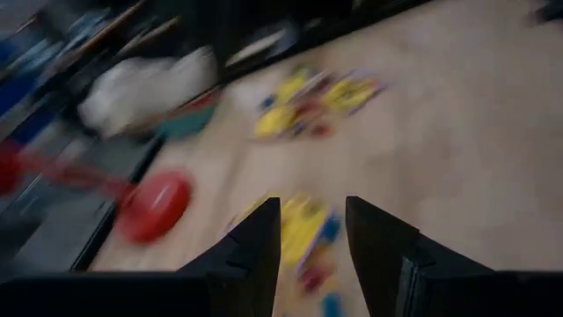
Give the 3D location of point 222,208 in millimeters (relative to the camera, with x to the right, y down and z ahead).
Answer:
(-90, 69, 418)

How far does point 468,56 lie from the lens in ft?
1.258

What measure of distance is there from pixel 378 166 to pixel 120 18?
366.0cm

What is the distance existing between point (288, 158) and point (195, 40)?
11.37 inches

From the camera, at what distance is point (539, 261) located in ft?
0.680

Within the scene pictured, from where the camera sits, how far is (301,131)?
449 millimetres

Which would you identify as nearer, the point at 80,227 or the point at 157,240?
the point at 157,240

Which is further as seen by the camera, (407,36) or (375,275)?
(407,36)

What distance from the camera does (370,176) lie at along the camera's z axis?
330 millimetres

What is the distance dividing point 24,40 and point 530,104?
442.5 cm

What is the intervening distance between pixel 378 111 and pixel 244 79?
40.7 centimetres

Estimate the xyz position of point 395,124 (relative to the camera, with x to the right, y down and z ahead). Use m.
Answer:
(0.144, -0.047, 0.365)

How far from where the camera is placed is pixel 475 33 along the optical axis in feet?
1.339

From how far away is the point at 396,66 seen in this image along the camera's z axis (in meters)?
0.446

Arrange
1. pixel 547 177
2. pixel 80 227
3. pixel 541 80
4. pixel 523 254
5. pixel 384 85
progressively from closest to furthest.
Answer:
pixel 523 254 < pixel 547 177 < pixel 541 80 < pixel 384 85 < pixel 80 227

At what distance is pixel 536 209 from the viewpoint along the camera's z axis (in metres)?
0.230

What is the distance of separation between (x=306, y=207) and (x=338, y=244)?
0.184 feet

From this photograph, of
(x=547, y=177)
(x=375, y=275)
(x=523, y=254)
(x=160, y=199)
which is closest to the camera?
(x=375, y=275)

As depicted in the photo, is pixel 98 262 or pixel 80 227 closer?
pixel 98 262

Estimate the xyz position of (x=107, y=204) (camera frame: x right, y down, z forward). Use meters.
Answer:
(-0.349, 0.087, 0.562)

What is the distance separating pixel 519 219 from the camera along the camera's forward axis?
0.231 meters

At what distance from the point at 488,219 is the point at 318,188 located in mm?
176

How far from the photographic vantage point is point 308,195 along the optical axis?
14.03 inches
